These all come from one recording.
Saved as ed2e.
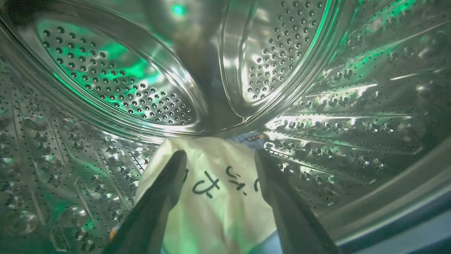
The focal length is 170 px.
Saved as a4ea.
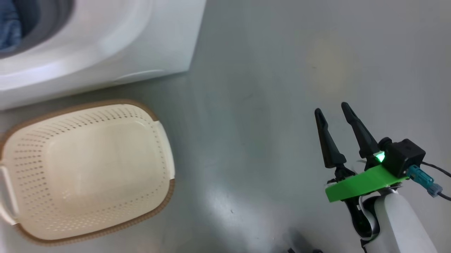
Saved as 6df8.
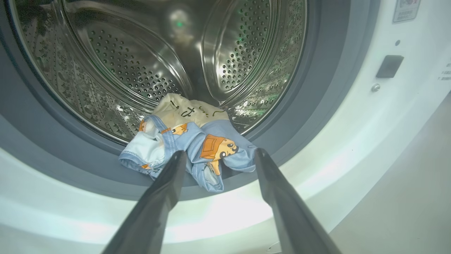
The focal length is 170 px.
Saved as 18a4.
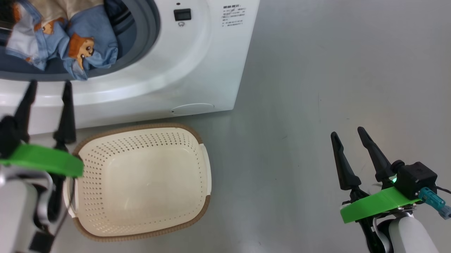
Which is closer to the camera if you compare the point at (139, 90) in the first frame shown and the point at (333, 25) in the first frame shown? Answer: The point at (333, 25) in the first frame shown.
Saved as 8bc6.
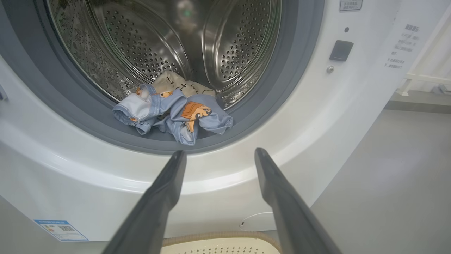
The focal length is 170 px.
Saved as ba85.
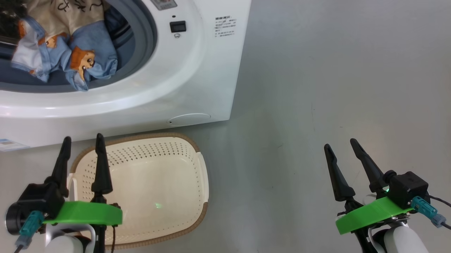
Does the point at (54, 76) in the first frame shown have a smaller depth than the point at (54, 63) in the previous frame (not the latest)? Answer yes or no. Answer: No.
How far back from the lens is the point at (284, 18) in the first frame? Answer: 26.8 centimeters.
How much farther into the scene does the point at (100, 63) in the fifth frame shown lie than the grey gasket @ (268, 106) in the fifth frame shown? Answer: 21.5 centimeters.
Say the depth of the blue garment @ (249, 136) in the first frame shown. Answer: 31.7 centimeters.
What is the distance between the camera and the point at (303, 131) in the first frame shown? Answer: 30.1 centimeters.
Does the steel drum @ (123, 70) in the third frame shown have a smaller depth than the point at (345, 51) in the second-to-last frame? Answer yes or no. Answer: No.
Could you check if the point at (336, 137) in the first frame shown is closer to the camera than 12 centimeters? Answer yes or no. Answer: No.
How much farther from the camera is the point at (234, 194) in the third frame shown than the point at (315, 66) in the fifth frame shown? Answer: 3.1 centimeters.
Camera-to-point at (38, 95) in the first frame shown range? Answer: 24.5 centimeters.
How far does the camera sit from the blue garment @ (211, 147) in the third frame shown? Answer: 19.7 centimeters.
